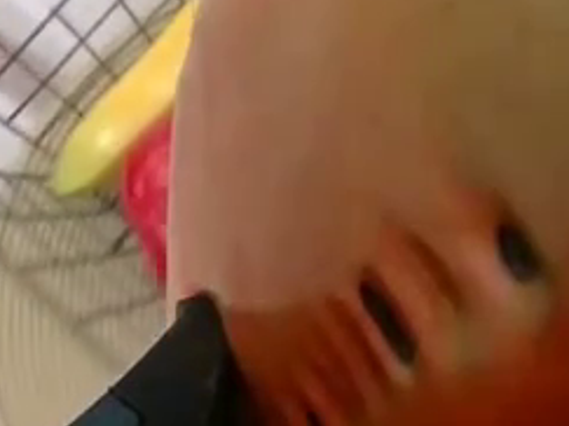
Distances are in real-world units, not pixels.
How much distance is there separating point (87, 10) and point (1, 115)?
0.246 ft

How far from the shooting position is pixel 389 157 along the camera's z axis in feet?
0.225

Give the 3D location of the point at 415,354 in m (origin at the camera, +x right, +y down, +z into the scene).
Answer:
(0.012, 0.013, 0.069)

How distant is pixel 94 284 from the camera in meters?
0.385

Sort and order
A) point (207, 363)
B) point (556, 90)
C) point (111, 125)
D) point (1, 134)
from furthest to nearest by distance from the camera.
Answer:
1. point (1, 134)
2. point (111, 125)
3. point (207, 363)
4. point (556, 90)

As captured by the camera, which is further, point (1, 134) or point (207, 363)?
point (1, 134)

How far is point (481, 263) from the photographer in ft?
0.208

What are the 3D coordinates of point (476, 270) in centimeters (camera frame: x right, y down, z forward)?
(1.6, 0.5, 6.4)

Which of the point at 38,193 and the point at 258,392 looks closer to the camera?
the point at 258,392

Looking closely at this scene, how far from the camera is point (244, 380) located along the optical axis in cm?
9.1

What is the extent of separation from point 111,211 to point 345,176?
33.1 cm

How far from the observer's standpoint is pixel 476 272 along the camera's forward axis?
6.4cm

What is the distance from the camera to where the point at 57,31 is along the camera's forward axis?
0.407 meters

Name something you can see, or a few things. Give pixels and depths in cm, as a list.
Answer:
- melon slice (467, 176): 6.3 cm

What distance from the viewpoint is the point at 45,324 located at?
0.383 m

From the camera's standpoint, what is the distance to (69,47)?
1.328 ft

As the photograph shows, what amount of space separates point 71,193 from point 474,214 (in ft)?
1.076
